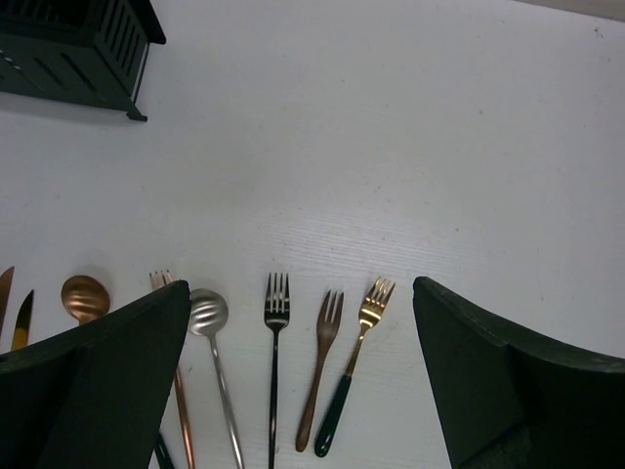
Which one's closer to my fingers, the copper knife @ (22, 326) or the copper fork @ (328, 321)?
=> The copper fork
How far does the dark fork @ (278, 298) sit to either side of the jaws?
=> 3.2 cm to the left
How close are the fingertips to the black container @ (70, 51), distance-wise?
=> Approx. 31.1 cm
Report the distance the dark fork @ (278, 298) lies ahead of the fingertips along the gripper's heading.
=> Approx. 13.1 cm
